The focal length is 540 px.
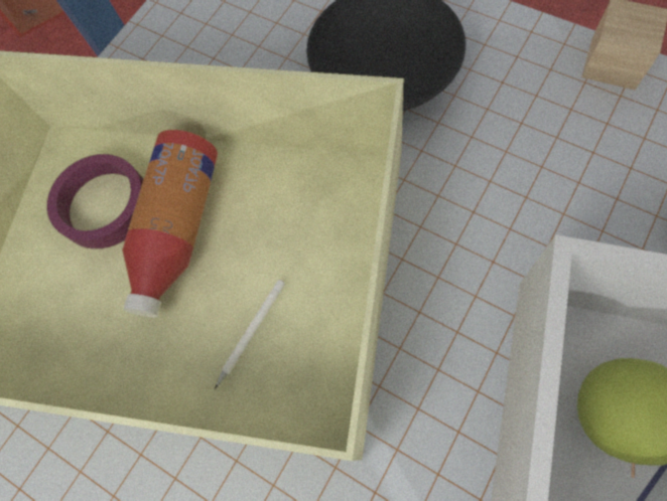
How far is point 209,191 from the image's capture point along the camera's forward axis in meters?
0.561

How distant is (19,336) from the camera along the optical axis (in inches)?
20.67

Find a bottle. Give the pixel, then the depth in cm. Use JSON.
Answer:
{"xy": [167, 217], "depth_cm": 48.9}

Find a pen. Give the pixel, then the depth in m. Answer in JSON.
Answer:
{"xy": [250, 331], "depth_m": 0.495}

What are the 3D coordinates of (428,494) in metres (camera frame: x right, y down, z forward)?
(0.078, 0.201, 0.440)

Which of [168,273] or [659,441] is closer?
[659,441]

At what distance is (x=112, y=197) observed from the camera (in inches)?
22.47

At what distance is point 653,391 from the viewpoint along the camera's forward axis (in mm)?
371

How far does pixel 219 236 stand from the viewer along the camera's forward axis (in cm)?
54.2

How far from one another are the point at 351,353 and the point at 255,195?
0.191 metres

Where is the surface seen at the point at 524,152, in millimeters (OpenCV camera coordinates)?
(196, -100, 543)

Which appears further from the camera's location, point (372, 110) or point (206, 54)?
point (206, 54)

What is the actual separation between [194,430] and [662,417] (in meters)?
0.321

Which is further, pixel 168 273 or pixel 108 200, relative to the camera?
pixel 108 200

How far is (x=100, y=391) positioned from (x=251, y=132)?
0.944ft

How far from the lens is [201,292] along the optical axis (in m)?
0.522

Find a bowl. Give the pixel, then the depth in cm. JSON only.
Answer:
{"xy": [390, 44], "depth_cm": 60.5}

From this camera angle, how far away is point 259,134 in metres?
0.557

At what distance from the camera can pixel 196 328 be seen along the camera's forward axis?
0.509 m

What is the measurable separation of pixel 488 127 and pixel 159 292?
36.8cm
